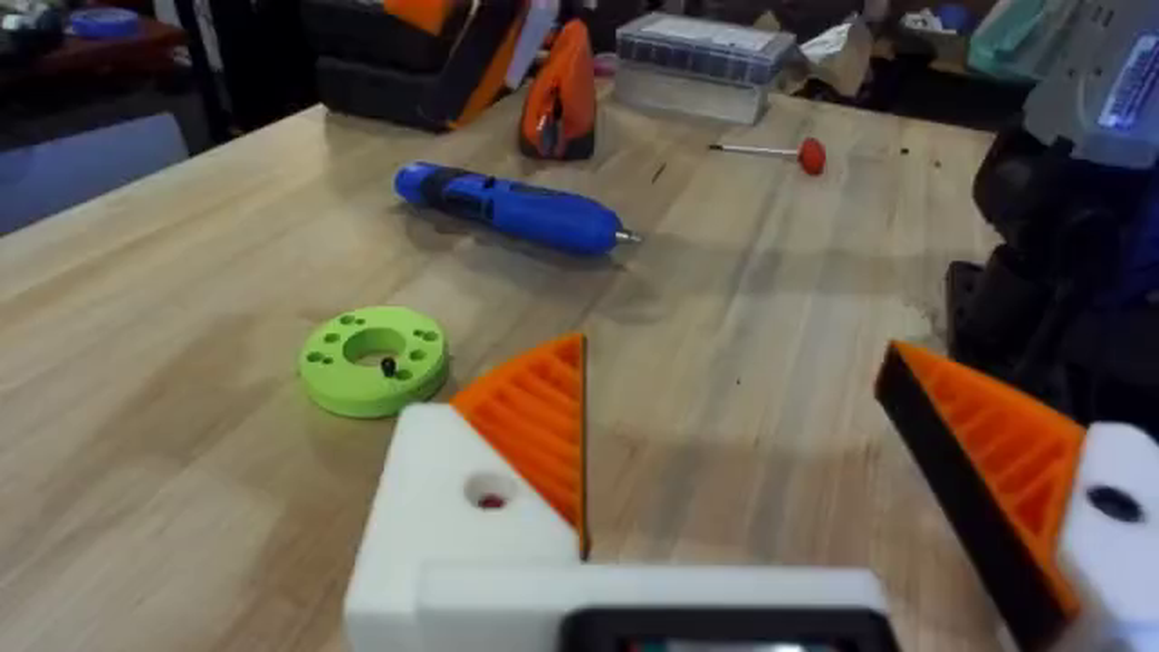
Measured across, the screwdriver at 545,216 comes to 4.1 cm.
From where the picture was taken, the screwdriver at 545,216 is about 52.5 cm away.
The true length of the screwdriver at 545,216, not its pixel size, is 21.7 cm.
